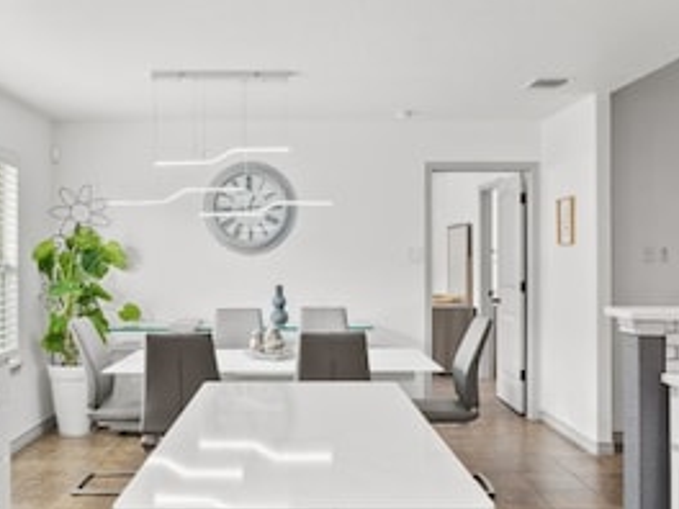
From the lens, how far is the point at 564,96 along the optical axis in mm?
5675

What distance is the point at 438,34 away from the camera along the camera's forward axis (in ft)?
13.5

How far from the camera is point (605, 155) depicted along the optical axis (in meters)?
5.54

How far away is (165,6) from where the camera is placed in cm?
361

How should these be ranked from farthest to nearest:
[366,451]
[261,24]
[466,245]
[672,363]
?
[466,245] → [261,24] → [672,363] → [366,451]

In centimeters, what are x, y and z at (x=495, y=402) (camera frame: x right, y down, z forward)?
(134, 128, 750)

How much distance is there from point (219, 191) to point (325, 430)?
14.5 ft

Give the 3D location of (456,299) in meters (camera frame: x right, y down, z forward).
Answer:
(1.35, 0.53, 10.04)

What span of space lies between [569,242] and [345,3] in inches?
119

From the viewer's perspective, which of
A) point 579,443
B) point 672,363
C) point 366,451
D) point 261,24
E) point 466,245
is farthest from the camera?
point 466,245

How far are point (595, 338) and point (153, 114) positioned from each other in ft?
11.3

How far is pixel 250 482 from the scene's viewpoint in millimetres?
1580

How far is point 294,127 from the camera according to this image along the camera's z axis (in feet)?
21.6

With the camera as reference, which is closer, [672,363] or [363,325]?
[672,363]

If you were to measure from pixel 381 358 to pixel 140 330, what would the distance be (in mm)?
2198

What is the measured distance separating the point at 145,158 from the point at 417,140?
2.10 metres

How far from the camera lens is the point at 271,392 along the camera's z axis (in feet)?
8.49

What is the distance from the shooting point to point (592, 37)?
13.7 ft

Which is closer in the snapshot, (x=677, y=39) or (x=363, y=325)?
(x=677, y=39)

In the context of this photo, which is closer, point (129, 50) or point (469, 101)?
point (129, 50)

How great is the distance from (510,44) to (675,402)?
2.14 metres

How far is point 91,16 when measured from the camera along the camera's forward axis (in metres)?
3.75

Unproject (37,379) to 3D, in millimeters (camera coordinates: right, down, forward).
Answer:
(-2112, 872, 5920)
